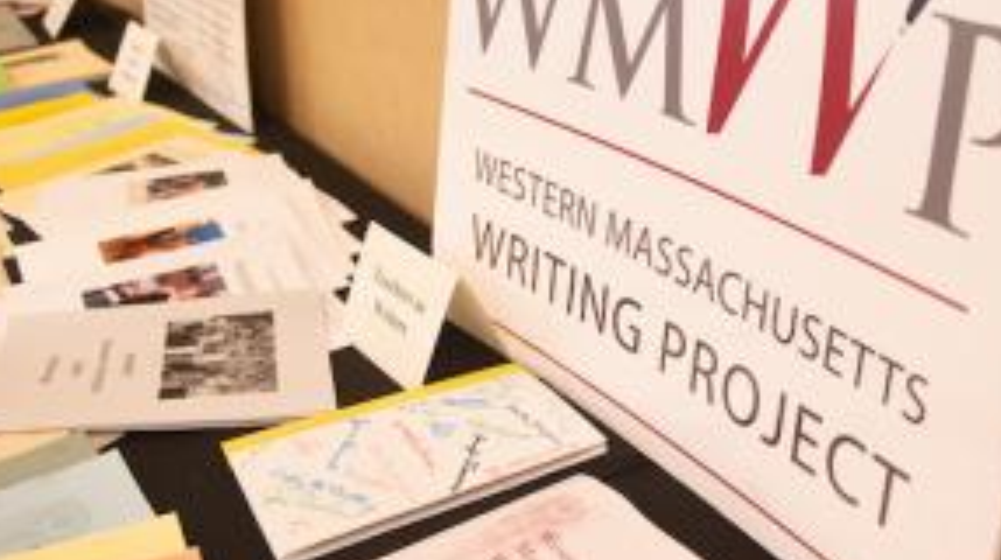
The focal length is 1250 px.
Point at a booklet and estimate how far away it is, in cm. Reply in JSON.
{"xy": [404, 460], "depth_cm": 75.3}
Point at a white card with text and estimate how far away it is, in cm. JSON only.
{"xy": [397, 306], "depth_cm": 86.4}
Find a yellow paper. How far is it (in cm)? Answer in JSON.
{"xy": [99, 152], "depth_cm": 119.2}
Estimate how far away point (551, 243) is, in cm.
79.3
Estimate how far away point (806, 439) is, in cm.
64.9
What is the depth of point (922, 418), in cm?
59.7
